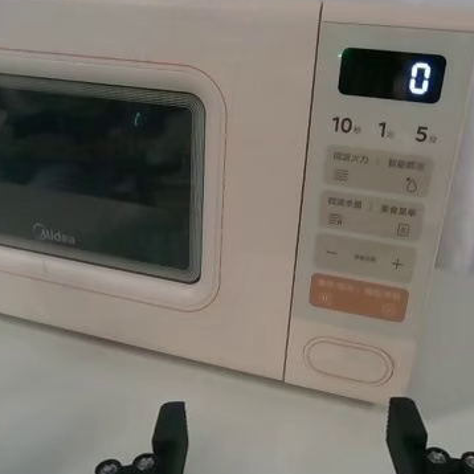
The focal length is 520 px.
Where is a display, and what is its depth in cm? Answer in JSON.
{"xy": [409, 77], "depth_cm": 26.7}
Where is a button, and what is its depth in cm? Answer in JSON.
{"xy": [335, 358], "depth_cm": 33.7}
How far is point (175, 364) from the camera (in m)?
0.388
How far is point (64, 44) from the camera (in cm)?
31.0
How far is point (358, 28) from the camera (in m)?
0.265
